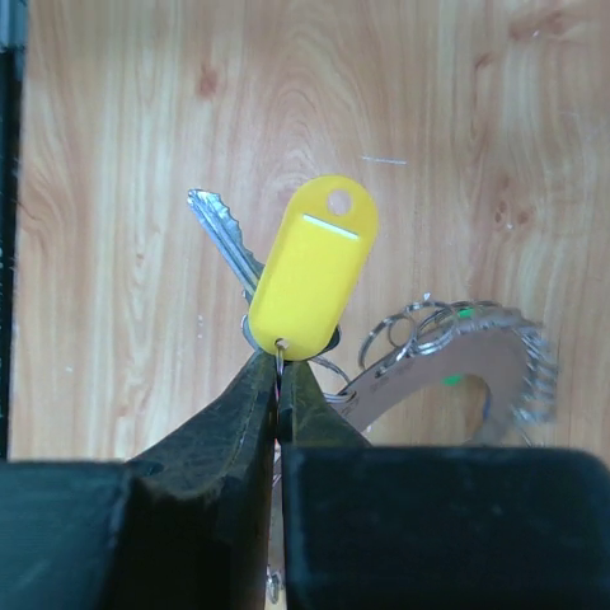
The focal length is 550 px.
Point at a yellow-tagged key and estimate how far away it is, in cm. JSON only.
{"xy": [328, 229], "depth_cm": 12.8}
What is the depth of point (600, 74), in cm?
25.1
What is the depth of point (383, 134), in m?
0.273
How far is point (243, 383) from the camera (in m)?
0.122
